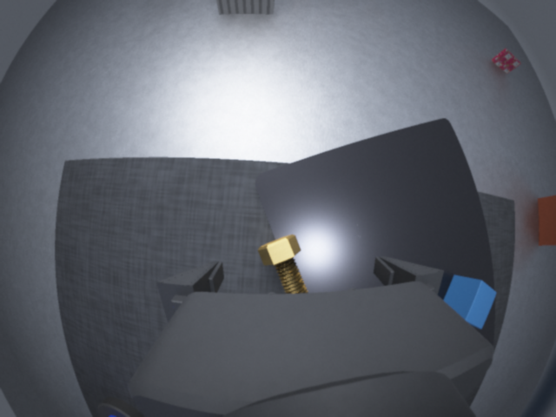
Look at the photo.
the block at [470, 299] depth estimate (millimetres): 167
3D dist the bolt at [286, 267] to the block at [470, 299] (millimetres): 220
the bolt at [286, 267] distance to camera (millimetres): 183
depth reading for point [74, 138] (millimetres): 861
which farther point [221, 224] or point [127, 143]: point [127, 143]
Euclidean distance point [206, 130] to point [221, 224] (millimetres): 822
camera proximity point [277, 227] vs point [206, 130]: point [277, 227]
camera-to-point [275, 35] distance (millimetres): 979
